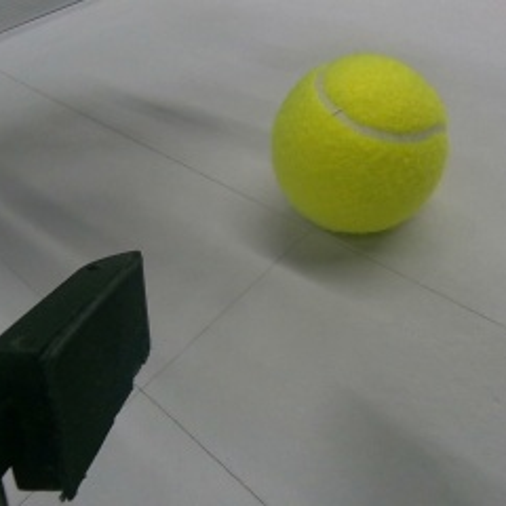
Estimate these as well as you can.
The physical width of the tennis ball @ [359, 140] comes out to 6.0 cm.
